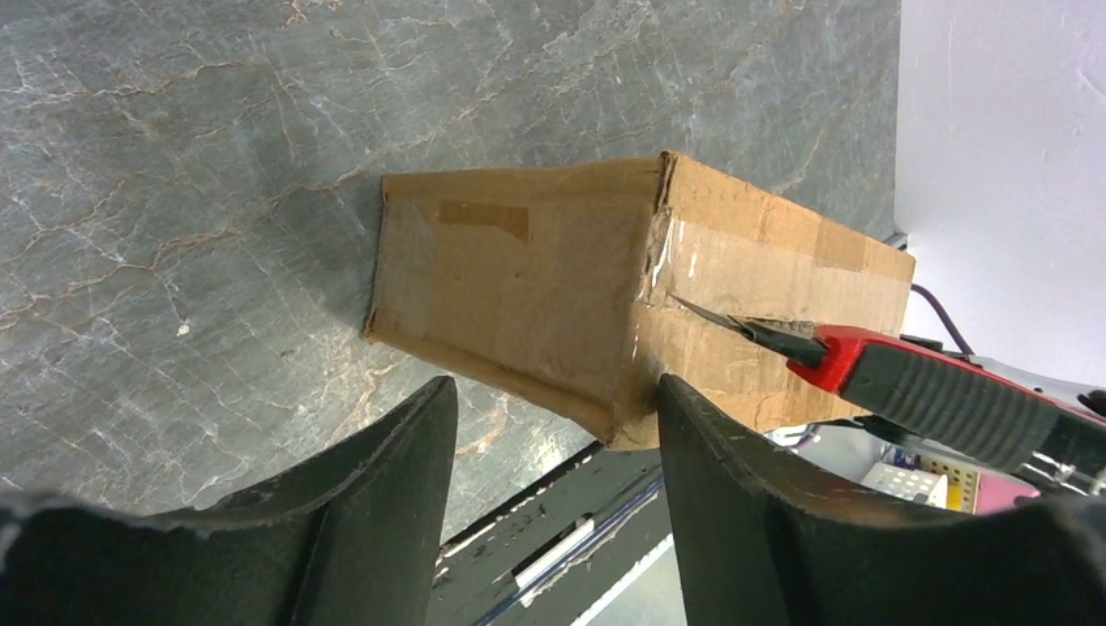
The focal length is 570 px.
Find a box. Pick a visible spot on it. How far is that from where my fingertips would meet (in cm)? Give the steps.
Where the fingertips would meet: at (554, 385), depth ≈ 14.9 cm
Box: at (535, 264), depth ≈ 16.6 cm
Ahead = object depth - fingertip depth = 16.6 - 14.9 = 1.7 cm
Right of the fingertips ≈ -0.6 cm
Down from the fingertips ≈ -3.3 cm
Distance = √(ahead² + right² + down²) = √(1.7² + (-0.6)² + (-3.3)²) = 3.8 cm
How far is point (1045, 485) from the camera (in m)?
0.106
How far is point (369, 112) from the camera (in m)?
0.250
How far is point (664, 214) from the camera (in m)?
0.136
